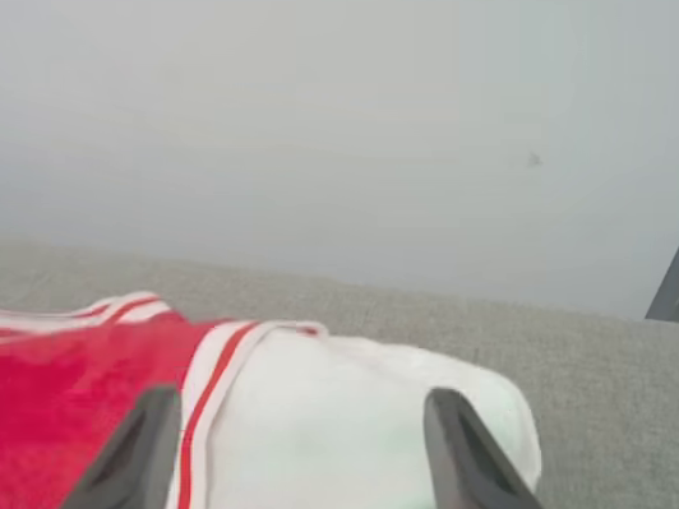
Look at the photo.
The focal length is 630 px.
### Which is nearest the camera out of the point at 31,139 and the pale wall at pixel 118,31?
pale wall at pixel 118,31

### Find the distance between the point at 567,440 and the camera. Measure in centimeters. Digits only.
24.3

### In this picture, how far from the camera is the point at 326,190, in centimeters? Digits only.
43.7

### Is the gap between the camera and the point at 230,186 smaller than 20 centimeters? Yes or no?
no

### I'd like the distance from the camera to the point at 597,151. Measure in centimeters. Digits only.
40.3

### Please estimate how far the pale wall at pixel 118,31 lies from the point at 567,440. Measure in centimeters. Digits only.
32.5

